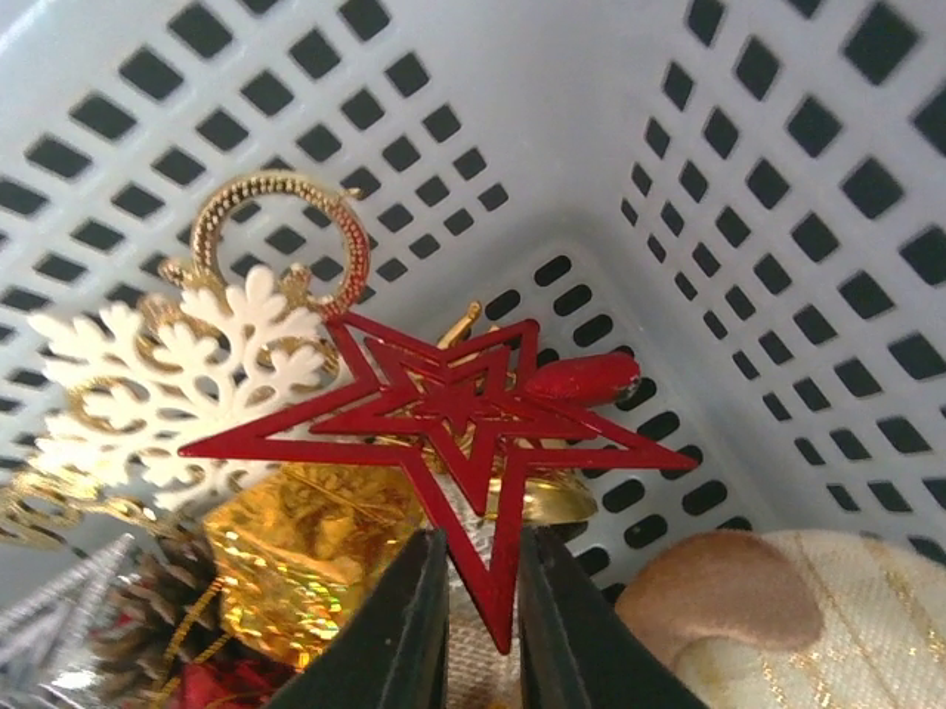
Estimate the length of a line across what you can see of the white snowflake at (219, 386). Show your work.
True size ≈ 6.1 cm
Endpoints: (47, 424), (324, 363)
Apparent size = √((324 − 47)² + (424 − 363)²) = 284 px
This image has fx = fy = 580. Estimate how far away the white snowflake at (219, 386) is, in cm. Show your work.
Depth = focal length × true size / apparent size = 580 × 6.1 / 284 = 12.5 cm
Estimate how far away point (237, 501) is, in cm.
10.8
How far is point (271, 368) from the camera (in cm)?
12.7
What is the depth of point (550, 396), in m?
0.120
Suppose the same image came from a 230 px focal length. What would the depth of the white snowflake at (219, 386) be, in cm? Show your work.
Depth = focal length × true size / apparent size = 230 × 6.1 / 284 = 4.9 cm
